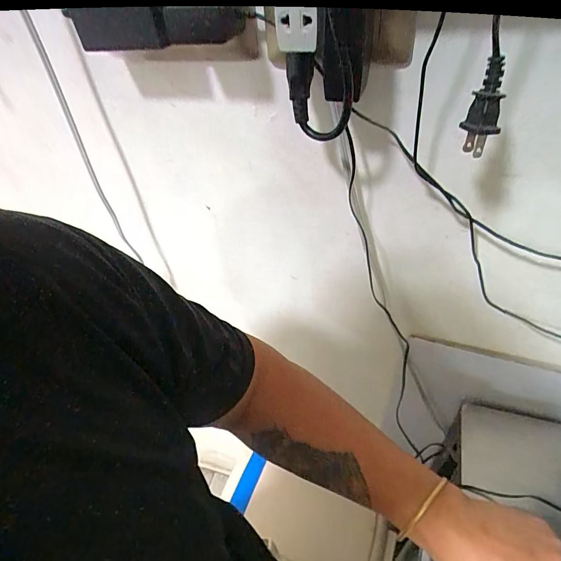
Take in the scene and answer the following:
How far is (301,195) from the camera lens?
42.2cm

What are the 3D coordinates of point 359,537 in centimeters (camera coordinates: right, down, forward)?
(15.9, 51.7, 77.2)

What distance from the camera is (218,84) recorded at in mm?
374

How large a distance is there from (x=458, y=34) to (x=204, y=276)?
0.42 m

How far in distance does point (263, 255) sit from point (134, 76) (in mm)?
251

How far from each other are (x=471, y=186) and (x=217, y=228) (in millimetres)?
302

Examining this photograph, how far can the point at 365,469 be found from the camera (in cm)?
34.4

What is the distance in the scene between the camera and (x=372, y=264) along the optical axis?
0.46m

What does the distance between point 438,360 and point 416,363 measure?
3.0cm

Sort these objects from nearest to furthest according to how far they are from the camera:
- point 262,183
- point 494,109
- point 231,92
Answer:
1. point 494,109
2. point 231,92
3. point 262,183

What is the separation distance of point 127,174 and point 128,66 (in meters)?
0.14

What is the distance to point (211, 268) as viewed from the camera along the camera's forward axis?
562 millimetres

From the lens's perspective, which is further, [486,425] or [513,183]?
[486,425]

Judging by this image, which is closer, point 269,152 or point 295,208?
point 269,152

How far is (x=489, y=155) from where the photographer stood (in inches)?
13.14

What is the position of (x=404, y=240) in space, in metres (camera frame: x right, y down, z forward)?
(0.136, -0.043, 0.420)

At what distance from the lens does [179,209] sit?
1.651 ft

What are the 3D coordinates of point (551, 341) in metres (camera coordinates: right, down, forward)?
(0.329, 0.074, 0.467)

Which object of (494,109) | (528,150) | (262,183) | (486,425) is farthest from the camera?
(486,425)

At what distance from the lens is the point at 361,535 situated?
2.542 feet

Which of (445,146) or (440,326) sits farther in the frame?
(440,326)

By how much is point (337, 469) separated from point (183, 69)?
39.9 centimetres

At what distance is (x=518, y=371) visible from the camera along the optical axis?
19.47 inches
